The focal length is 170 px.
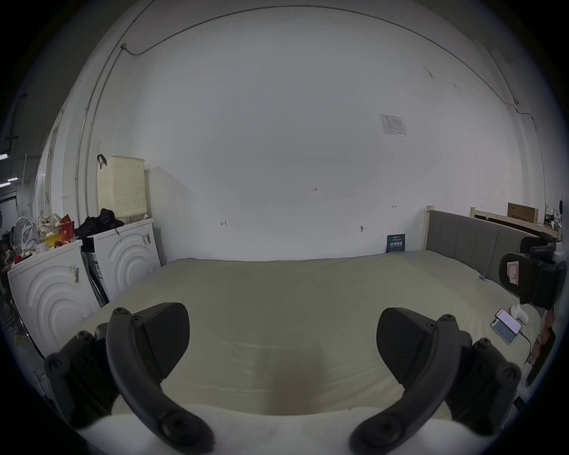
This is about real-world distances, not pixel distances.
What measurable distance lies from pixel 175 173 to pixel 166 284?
825 millimetres

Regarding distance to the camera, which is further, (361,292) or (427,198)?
(427,198)

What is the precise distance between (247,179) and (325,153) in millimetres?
547

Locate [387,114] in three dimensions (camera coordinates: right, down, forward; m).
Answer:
(0.779, -0.867, 0.933)

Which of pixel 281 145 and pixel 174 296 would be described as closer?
pixel 174 296

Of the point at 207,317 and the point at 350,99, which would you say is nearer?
the point at 207,317

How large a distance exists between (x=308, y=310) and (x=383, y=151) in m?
1.147

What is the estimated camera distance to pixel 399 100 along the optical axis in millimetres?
890

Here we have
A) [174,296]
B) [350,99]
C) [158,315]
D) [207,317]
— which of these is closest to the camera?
[158,315]

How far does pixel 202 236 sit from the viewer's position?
3.828ft

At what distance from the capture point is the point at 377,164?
102.3cm

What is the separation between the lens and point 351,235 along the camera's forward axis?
1.125m

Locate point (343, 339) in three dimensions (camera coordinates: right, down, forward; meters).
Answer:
(0.176, 0.332, 0.413)

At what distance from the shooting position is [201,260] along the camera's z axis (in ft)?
3.809

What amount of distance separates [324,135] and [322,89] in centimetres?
38.9

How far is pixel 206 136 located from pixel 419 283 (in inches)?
62.73

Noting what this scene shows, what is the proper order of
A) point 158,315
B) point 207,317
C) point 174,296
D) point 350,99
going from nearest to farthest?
point 158,315, point 207,317, point 174,296, point 350,99

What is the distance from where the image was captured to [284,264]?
40.86 inches

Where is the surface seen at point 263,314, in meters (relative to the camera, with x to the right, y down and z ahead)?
(-0.078, 0.317, 0.568)

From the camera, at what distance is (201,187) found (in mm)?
1098

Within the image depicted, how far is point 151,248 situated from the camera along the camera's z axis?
3.327ft

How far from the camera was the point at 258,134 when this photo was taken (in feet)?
3.324

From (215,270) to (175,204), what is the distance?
62.7 cm
